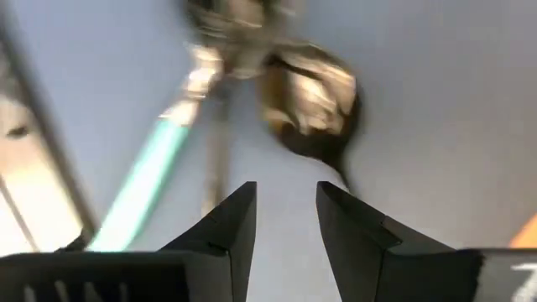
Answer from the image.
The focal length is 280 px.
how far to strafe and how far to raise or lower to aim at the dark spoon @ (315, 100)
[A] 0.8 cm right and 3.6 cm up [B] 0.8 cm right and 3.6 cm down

[A]

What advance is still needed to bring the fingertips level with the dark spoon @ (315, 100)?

1.6 cm.

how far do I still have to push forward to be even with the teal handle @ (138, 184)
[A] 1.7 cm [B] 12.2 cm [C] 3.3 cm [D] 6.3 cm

[C]

